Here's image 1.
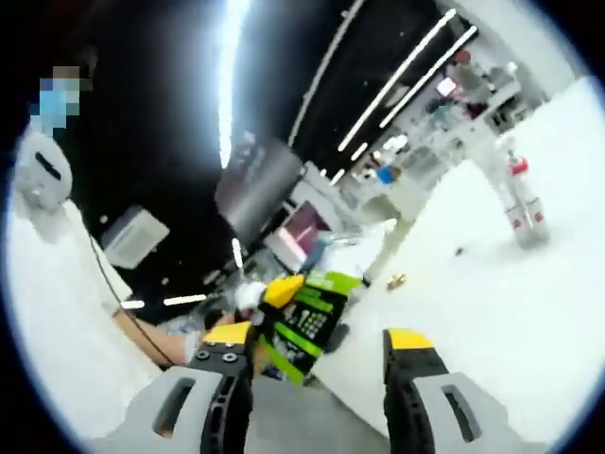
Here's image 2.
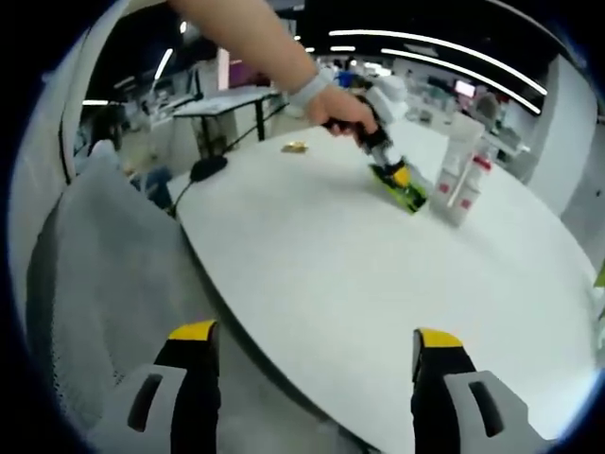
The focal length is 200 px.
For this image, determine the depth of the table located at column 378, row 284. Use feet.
0.7 ft.
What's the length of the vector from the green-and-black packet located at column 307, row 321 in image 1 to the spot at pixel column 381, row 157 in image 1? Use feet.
18.8 ft.
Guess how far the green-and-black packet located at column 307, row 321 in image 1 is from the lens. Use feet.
0.5 ft.
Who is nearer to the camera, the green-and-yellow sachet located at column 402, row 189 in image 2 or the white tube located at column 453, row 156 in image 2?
The white tube.
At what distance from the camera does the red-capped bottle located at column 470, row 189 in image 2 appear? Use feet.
0.8 ft.
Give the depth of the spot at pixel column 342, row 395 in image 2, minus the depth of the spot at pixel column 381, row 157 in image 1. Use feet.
-16.2 ft.
